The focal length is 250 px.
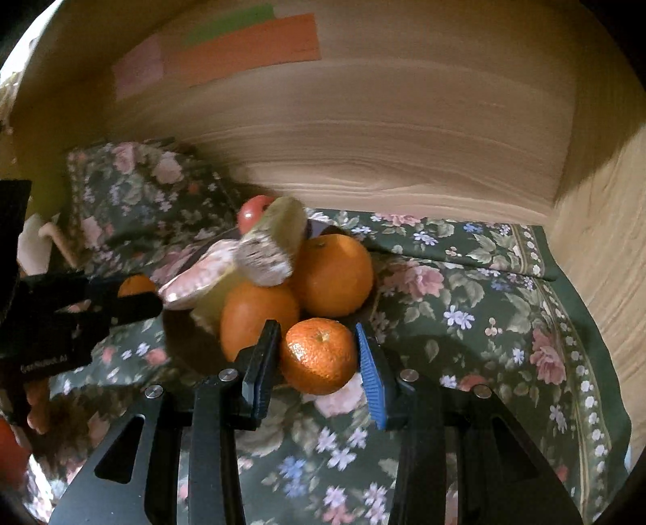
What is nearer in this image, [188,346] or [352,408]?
[352,408]

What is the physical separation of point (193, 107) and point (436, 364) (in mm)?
422

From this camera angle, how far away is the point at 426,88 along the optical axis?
196 millimetres

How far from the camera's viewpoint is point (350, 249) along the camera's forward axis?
0.169 m

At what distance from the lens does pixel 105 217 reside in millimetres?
258

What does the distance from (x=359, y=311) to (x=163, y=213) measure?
0.886 feet

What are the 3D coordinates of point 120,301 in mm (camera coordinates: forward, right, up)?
(119, -121, -21)

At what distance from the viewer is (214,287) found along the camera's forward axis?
187mm

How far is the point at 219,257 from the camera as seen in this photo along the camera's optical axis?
0.742 feet

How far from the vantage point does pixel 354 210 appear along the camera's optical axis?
32.0 centimetres

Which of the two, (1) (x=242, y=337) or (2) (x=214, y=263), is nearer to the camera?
(1) (x=242, y=337)

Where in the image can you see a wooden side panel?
(606, 242)

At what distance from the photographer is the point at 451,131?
0.219 metres

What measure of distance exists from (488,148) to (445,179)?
7.0cm

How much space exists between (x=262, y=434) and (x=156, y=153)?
32.7 centimetres

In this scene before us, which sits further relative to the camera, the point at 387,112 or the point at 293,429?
the point at 387,112

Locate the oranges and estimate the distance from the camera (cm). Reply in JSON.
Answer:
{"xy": [334, 275], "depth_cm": 16.2}

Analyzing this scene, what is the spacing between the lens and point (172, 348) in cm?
16.4

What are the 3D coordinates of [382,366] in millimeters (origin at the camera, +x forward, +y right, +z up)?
(78, 23, -34)
